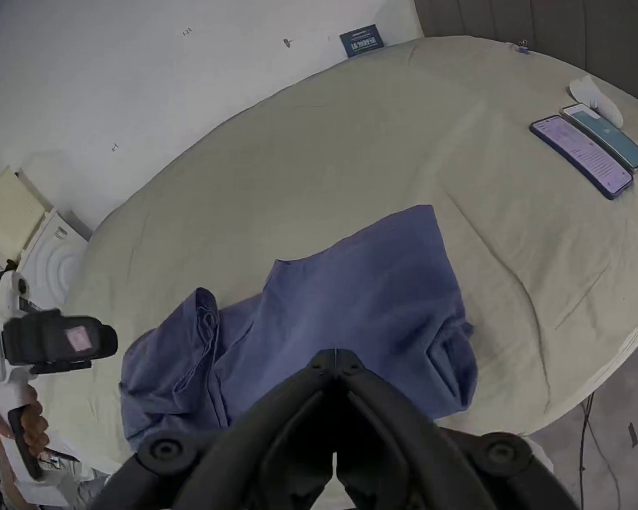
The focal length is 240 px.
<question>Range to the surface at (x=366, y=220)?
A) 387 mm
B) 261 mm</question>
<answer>B</answer>
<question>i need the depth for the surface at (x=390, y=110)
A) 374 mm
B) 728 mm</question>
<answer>A</answer>
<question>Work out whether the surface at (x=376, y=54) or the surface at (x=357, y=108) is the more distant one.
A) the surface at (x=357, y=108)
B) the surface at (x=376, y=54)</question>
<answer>B</answer>
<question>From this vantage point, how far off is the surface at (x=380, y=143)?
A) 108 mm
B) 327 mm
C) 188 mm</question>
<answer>B</answer>
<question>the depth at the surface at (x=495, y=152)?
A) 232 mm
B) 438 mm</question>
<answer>A</answer>
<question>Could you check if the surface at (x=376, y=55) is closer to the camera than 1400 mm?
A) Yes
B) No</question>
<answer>A</answer>
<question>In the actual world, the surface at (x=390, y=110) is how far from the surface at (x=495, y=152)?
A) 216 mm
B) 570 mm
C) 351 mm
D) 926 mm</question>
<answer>A</answer>
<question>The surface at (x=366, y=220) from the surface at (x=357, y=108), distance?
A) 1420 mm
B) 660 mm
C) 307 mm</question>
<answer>C</answer>
